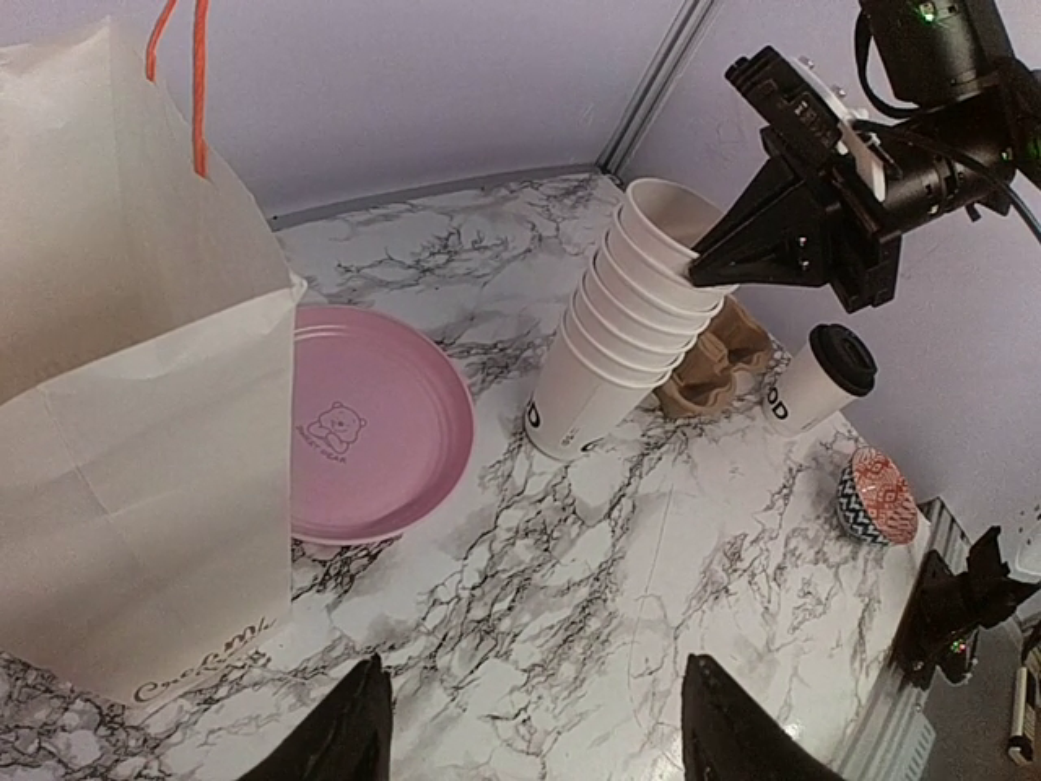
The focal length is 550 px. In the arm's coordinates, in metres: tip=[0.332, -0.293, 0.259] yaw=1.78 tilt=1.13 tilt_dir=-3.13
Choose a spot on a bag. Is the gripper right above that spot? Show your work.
Bag: at (127, 557)
Spot straight below the gripper: (382, 734)
Gap right in the image ≈ -0.099 m
Gap up in the image ≈ 0.025 m
Image right, in the arm's axes = (cos(yaw), sin(yaw)) = (cos(1.78), sin(1.78)) = (-0.208, 0.978)
Image up, in the arm's axes = (-sin(yaw), cos(yaw)) = (-0.978, -0.208)
Move = gap right × image right + gap up × image up = -0.099 × (-0.208, 0.978) + 0.025 × (-0.978, -0.208) = (-0.004, -0.102) m
New position = tip + move = (0.332, -0.293) + (-0.004, -0.102) = (0.328, -0.395) m
Length of the move = √((-0.004)² + (-0.102)²) = 0.102 m
Lined up (within 0.02 m)? 0.102 ≥ 0.02, so no
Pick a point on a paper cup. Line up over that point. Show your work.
Paper cup: at (662, 283)
Spot straight below the gripper: (382, 734)
Gap right in the image ≈ 0.099 m
Gap up in the image ≈ 0.215 m
Image right, in the arm's axes = (cos(yaw), sin(yaw)) = (cos(1.78), sin(1.78)) = (-0.208, 0.978)
Image up, in the arm's axes = (-sin(yaw), cos(yaw)) = (-0.978, -0.208)
Move = gap right × image right + gap up × image up = 0.099 × (-0.208, 0.978) + 0.215 × (-0.978, -0.208) = (-0.231, 0.052) m
New position = tip + move = (0.332, -0.293) + (-0.231, 0.052) = (0.101, -0.241) m
Length of the move = √((-0.231)² + 0.052²) = 0.237 m
Lined up before the move (within 0.02 m)? 0.237 ≥ 0.02, so no
